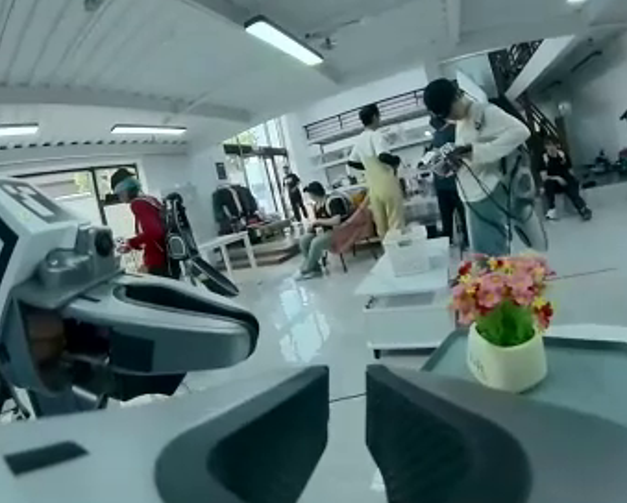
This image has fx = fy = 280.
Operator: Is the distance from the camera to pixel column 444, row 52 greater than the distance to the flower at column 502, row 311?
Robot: yes
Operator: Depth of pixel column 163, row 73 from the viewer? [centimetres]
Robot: 280.4 cm
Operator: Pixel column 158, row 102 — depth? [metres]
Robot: 3.431 m
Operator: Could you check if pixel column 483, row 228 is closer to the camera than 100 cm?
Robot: no
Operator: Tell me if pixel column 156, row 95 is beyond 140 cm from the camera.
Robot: yes
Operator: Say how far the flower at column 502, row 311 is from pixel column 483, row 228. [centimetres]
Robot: 128.1 cm
